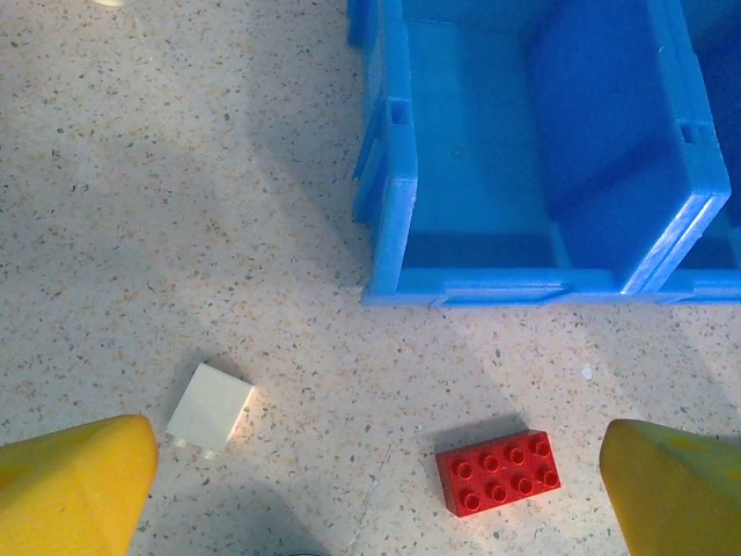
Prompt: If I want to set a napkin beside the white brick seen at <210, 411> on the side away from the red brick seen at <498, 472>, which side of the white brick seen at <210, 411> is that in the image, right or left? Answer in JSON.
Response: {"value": "left"}

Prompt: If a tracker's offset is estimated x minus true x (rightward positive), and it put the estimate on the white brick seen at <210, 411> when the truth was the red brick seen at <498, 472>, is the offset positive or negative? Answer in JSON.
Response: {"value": "negative"}

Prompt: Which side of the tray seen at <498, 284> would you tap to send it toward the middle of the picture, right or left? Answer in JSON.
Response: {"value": "right"}

